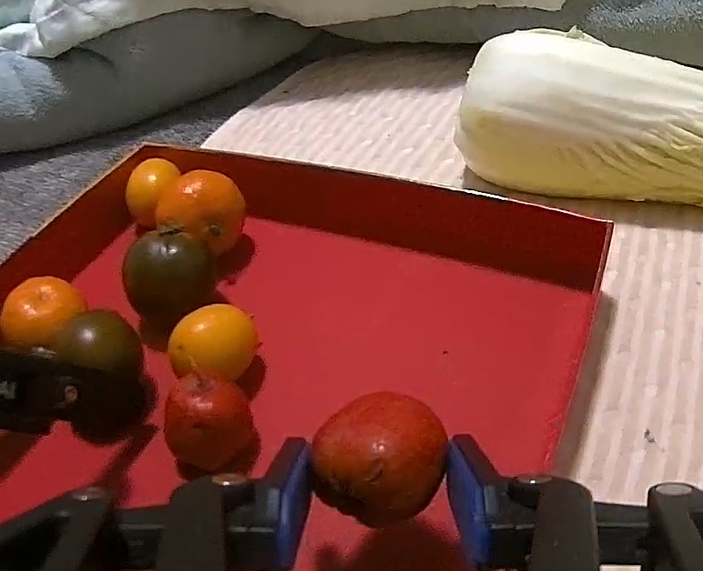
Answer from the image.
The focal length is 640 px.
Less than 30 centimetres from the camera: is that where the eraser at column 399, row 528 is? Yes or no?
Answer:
This image doesn't seem to have an eraser in it.
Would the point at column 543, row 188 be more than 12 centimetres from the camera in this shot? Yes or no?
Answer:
Yes
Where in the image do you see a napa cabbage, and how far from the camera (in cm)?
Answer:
column 644, row 130, 26.5 centimetres
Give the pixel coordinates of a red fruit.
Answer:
column 379, row 456
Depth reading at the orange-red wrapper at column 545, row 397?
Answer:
I'd need a view that shows the orange-red wrapper, and this one doesn't.
